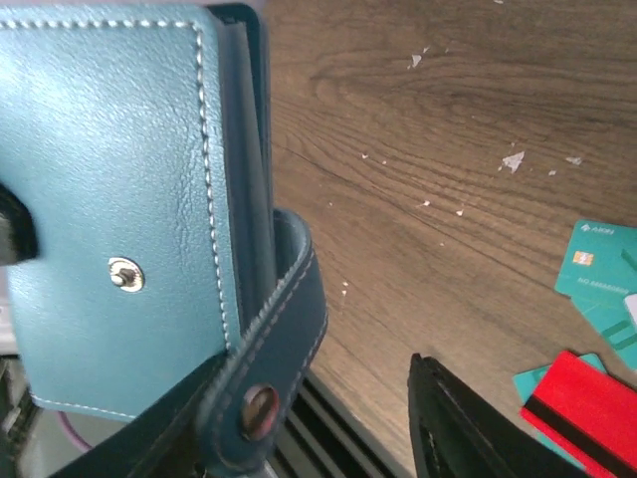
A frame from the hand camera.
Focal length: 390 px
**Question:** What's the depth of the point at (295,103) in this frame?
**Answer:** 51.2 cm

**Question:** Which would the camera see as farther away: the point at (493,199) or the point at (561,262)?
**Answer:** the point at (493,199)

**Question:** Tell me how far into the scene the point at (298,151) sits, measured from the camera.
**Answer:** 48.2 cm

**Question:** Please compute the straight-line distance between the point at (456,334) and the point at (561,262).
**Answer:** 9.3 cm

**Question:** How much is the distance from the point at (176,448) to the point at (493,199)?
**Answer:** 31.5 cm

